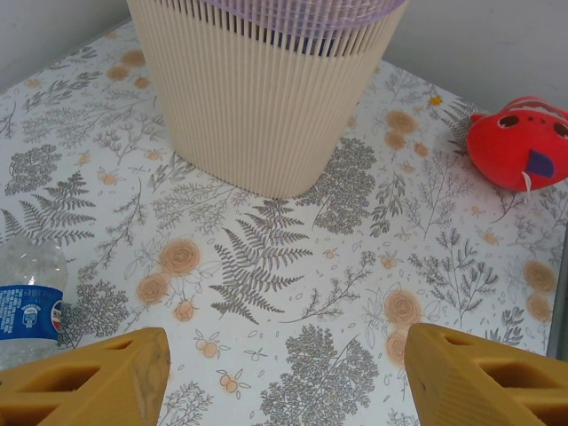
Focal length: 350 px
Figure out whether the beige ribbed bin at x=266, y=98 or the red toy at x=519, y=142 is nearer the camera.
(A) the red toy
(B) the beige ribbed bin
B
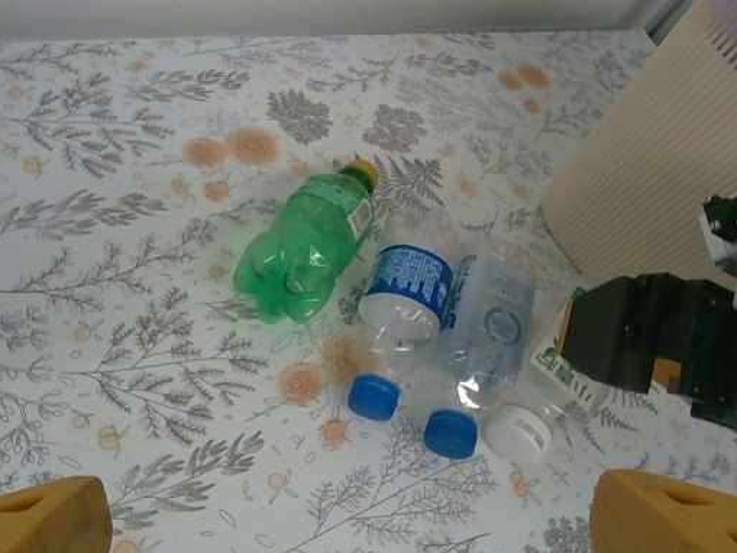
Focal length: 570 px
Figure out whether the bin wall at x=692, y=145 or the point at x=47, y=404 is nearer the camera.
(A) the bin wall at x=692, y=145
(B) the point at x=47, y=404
B
